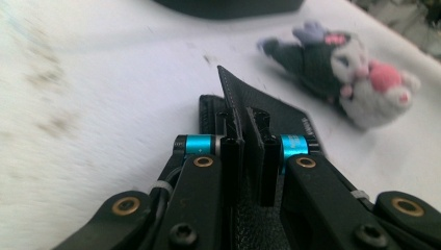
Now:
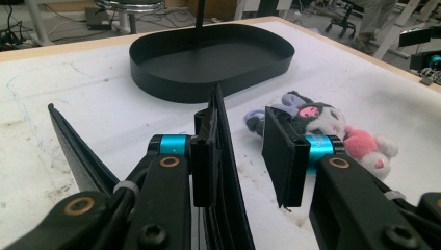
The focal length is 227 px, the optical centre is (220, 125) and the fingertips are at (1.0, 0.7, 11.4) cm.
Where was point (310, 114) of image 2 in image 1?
[336, 41]
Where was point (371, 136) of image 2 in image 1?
[397, 72]
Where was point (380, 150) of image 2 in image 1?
[404, 85]
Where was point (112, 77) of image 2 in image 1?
out of view
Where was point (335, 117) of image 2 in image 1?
[361, 47]
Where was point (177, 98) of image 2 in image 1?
[185, 8]
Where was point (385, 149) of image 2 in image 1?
[409, 85]
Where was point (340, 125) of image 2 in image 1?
[366, 57]
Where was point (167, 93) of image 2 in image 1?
[175, 2]
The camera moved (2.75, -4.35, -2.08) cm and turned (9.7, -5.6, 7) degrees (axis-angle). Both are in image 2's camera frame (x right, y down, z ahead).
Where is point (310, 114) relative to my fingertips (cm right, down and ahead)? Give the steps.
In image 1: (336, 41)
Lens distortion: small
With the camera's turn undone = (336, 41) rotated by (-9.7, 5.6, -7) degrees = (349, 65)
Shift in y = 65 - 114 = -49 px
Pixels from centre = 65 - 125 = -60 px
Depth = (focal length × move down - pixels from centre × move ahead) / shift = (227 × (-4.35) - (-60) × (-2.08)) / (-49) = (-987.45 - 124.8) / (-49) = -1112.25 / (-49) = 22.7 cm
Right of the camera = (x - centre x) × depth / focal length = (310 - 220) × 22.7 / 227 = 9.0 cm
Down from the camera = (y - centre y) × depth / focal length = (114 - 125) × 22.7 / 227 = -1.1 cm
From the fingertips = (right, down, depth) - fingertips = (9.0, -1.1, 22.7) - (1.0, 0.7, 11.4) = (8.0, -1.8, 11.3) cm
Between the fingers? no
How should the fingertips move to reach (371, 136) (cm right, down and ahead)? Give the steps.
In image 1: (397, 72)
Lens distortion: small
With the camera's turn undone = (397, 72) rotated by (-9.7, 5.6, -7) degrees = (422, 85)
Shift in x = 422 - 371 = 51 px
Pixels from centre = 422 - 220 = 202 px
Depth = (focal length × move right - pixels from centre × move ahead) / shift = (227 × 2.75 - 202 × (-2.08)) / 51 = (624.25 - (-420.16)) / 51 = 1044.41 / 51 = 20.5 cm
Right of the camera ≈ 13.9 cm
Down from the camera ≈ 1.1 cm
From the fingertips = (right, down, depth) - fingertips = (13.9, 1.1, 20.5) - (1.0, 0.7, 11.4) = (12.9, 0.4, 9.1) cm
Between the fingers? no
